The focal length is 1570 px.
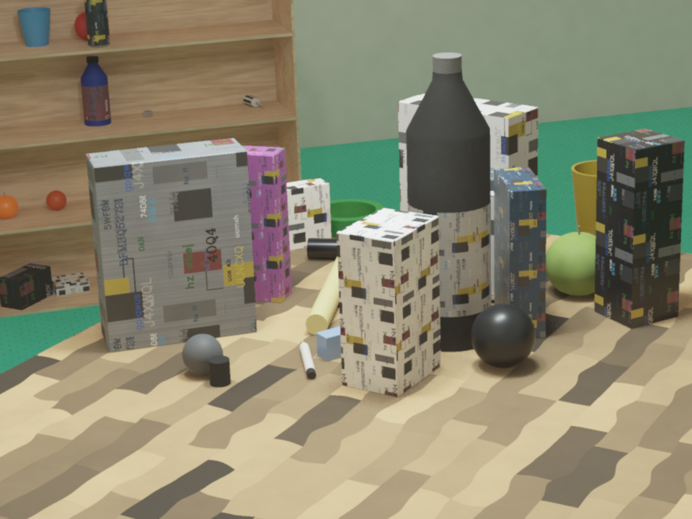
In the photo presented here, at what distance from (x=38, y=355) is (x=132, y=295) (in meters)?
0.123

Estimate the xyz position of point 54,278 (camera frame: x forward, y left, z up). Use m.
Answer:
(4.040, 0.750, -0.049)

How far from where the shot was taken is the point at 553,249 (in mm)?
1806

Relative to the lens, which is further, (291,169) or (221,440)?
(291,169)

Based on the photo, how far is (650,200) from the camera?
168.3 cm

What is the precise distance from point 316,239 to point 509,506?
0.695m

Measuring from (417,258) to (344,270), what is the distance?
7.4cm

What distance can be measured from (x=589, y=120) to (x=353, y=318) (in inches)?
163.18

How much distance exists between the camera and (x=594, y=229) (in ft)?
6.308

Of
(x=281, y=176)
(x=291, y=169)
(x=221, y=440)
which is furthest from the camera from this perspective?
(x=291, y=169)

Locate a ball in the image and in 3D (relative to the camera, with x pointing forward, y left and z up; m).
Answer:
(503,335), at (1.590, -0.159, -0.077)

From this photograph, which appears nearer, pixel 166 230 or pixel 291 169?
pixel 166 230

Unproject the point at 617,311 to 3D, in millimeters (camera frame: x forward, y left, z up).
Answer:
(1734, -300, -57)

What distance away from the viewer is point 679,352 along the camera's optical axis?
65.08 inches

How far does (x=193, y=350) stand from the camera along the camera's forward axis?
161.5cm

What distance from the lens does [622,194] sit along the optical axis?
66.44 inches

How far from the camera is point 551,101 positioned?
5556 millimetres

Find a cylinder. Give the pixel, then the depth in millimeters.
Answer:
[219,371], 1599 millimeters

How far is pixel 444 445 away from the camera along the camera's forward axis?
1460mm
